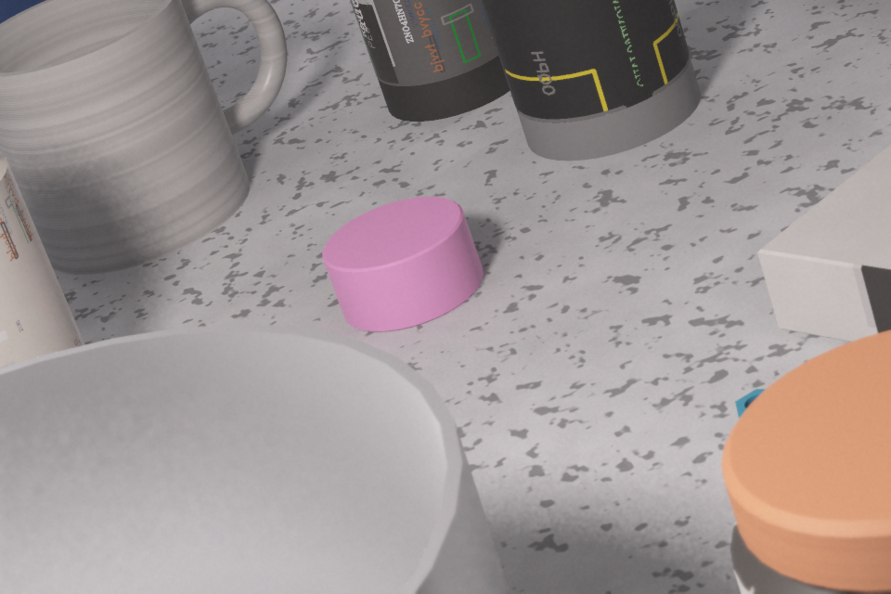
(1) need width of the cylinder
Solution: 4.6 cm.
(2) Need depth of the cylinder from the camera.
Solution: 79.2 cm.
